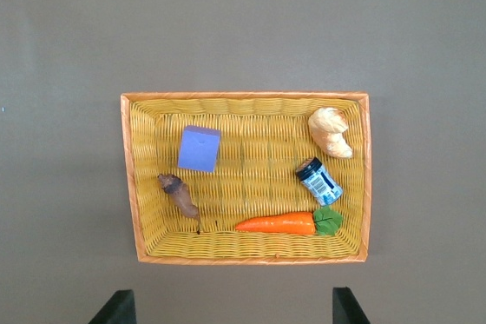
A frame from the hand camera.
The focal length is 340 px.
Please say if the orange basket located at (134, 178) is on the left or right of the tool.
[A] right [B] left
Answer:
B
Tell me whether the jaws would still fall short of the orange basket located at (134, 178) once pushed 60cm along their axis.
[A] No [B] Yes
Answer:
A
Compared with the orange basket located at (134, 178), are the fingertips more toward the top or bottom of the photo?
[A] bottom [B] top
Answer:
A
